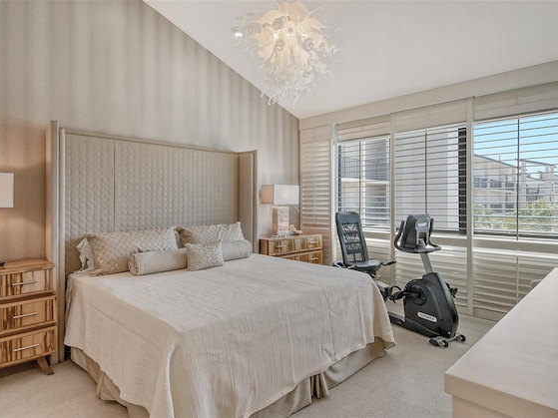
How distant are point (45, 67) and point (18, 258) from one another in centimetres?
176

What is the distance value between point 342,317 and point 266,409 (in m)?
0.85

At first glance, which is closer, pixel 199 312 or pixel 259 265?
pixel 199 312

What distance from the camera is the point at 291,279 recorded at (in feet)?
8.80

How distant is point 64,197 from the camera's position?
9.45ft

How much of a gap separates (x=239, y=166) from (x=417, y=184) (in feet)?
7.62

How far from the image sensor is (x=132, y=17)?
3575 mm

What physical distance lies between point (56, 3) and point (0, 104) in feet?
3.62

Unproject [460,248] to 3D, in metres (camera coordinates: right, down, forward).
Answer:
(2.13, 0.47, 4.08)

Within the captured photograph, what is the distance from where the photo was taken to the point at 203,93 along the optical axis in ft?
13.9

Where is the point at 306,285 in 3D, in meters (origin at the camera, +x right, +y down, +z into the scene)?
(0.20, 0.57, 2.50)

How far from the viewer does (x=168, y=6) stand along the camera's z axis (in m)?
3.69

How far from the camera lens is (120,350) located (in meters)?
1.96

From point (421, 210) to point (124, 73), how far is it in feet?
12.6

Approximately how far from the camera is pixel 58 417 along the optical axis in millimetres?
2041

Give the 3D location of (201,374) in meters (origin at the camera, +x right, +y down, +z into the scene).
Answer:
(-0.38, 0.81, 1.64)

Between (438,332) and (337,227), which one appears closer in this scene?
(438,332)

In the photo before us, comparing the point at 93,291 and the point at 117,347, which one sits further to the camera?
the point at 93,291

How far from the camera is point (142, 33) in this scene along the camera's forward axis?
12.0 feet

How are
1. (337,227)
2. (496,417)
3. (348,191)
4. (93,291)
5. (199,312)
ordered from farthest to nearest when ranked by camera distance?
(348,191) > (337,227) > (93,291) > (199,312) > (496,417)

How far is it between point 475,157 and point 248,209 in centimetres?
275

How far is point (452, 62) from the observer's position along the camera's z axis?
12.0 feet

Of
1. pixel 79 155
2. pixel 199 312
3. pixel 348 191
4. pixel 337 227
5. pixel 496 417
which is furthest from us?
pixel 348 191
